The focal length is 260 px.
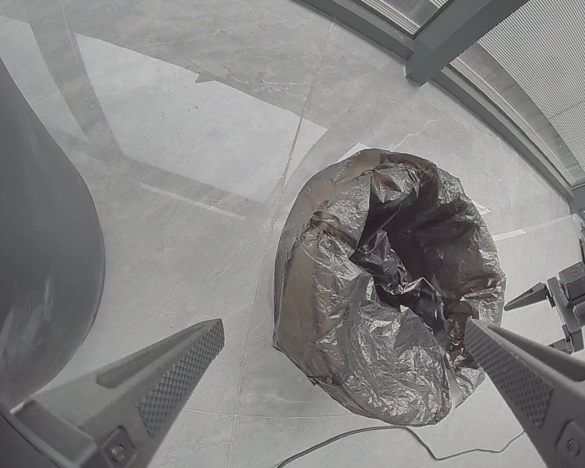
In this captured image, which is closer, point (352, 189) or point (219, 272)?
point (352, 189)

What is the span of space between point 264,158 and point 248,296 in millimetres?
228

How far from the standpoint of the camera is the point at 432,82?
26.62 inches

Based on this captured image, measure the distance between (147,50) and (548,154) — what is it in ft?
5.564

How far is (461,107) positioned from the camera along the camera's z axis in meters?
0.711

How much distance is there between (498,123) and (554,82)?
290mm

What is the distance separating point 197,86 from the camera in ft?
1.351

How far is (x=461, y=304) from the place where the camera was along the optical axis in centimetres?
24.8

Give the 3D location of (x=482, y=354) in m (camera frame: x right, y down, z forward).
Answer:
(0.067, 0.048, 0.075)

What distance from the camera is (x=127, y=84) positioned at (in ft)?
1.208

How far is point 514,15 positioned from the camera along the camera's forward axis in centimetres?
40.2

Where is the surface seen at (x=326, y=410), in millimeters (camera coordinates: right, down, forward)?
(45, 298, 388)

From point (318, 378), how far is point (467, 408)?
59.9 cm

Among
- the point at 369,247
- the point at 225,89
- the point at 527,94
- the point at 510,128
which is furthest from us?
the point at 510,128

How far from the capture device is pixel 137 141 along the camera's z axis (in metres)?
0.367

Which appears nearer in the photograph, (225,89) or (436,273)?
(436,273)

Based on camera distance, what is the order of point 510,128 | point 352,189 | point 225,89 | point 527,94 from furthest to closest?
point 510,128
point 527,94
point 225,89
point 352,189

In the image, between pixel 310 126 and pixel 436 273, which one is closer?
pixel 436 273

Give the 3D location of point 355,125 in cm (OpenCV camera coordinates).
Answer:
(13.3, -23.8, 51.6)

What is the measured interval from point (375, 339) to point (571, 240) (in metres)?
1.694

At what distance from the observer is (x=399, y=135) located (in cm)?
55.9

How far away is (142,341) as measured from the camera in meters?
0.330

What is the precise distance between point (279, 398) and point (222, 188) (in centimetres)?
33.8
